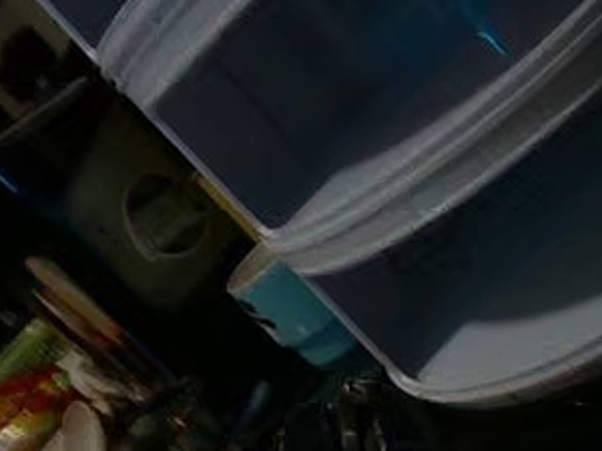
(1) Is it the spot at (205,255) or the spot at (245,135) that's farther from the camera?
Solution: Measured from the camera, the farther of the spot at (205,255) and the spot at (245,135) is the spot at (205,255).
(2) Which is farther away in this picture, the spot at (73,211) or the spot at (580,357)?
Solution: Of the spot at (73,211) and the spot at (580,357), the camera is farther from the spot at (73,211).
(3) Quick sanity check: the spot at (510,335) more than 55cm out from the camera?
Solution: nope
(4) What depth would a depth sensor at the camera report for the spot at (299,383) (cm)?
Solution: The spot at (299,383) sits 52.9cm from the camera.
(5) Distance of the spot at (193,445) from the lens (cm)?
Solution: The spot at (193,445) sits 52.7cm from the camera.
